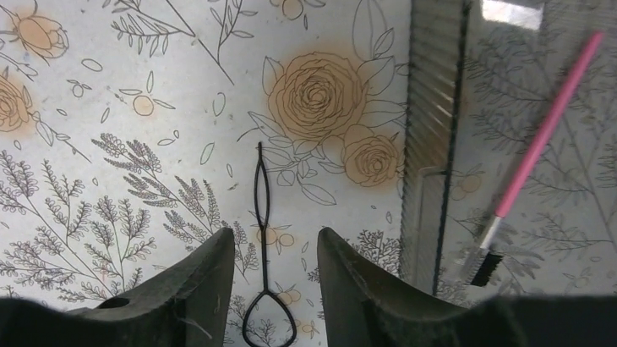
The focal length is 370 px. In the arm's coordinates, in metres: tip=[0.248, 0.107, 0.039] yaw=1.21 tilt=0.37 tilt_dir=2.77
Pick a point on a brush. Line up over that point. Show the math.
Brush: at (474, 268)
Going straight down, the gripper lands at: (275, 189)
Offset right in the picture ≈ 0.108 m
Offset up in the picture ≈ -0.047 m
Picture right, in the arm's axes = (cos(yaw), sin(yaw)) = (cos(1.21), sin(1.21)) = (0.353, 0.936)
Picture up, in the arm's axes = (-sin(yaw), cos(yaw)) = (-0.936, 0.353)
Move = offset right * picture right + offset up * picture up = 0.108 * (0.353, 0.936) + (-0.047) * (-0.936, 0.353) = (0.082, 0.084) m
Target = tip + move = (0.248, 0.107) + (0.082, 0.084) = (0.330, 0.191) m
Distance to move = sqrt(0.082^2 + 0.084^2) = 0.117 m
Lined up before moving (within 0.02 m)? 0.117 >= 0.02, so no
